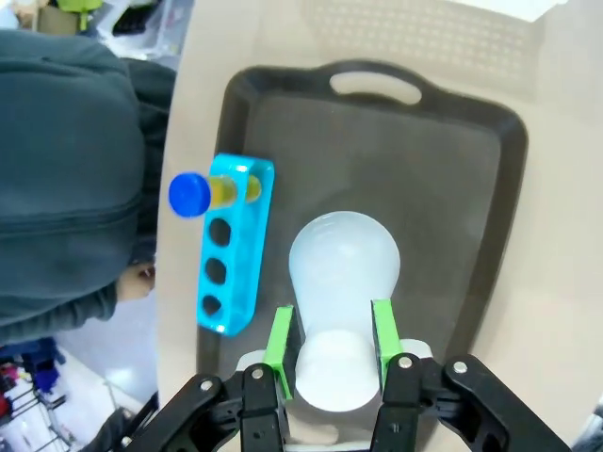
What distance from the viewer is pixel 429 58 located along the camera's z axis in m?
0.281

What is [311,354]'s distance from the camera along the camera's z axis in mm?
128

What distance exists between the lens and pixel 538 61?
0.246 meters

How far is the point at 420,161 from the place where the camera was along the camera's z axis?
29.6 centimetres

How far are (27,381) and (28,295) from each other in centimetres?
302.5

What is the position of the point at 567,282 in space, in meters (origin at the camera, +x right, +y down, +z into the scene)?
(0.265, 0.051, 0.270)

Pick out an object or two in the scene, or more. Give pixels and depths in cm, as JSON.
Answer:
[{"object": "blue rack", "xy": [234, 245], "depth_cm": 30.4}, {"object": "translucent white conical flask", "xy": [344, 269], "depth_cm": 19.0}, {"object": "dark tray", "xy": [471, 236], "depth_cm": 29.2}]

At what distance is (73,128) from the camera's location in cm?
29.4

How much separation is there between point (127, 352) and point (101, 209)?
1806mm

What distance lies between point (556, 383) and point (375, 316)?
32.9cm

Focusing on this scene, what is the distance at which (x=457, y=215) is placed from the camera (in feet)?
0.962

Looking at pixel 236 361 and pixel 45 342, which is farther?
pixel 45 342

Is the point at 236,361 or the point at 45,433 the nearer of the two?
the point at 236,361

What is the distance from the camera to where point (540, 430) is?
0.063m

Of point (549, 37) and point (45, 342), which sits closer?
point (549, 37)

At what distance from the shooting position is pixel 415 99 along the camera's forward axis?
0.285 m

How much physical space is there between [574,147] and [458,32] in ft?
0.518

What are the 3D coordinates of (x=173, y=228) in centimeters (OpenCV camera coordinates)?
(-15.7, -0.4, 39.3)
